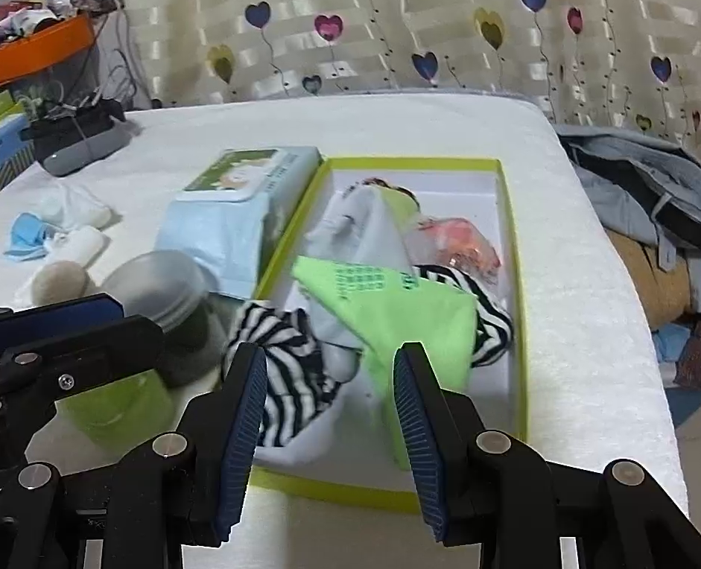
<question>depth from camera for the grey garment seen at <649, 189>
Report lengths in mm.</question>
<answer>That's 538 millimeters.</answer>
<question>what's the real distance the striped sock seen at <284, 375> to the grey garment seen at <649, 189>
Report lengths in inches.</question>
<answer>roughly 22.9 inches</answer>
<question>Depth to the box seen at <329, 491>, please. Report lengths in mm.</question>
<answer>I'd estimate 189 millimeters.</answer>
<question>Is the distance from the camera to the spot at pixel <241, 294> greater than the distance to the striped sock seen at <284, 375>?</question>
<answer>yes</answer>
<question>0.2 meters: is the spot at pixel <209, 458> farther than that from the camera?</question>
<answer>no</answer>
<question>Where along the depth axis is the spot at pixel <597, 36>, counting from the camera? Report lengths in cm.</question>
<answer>Approximately 64.8 centimeters.</answer>
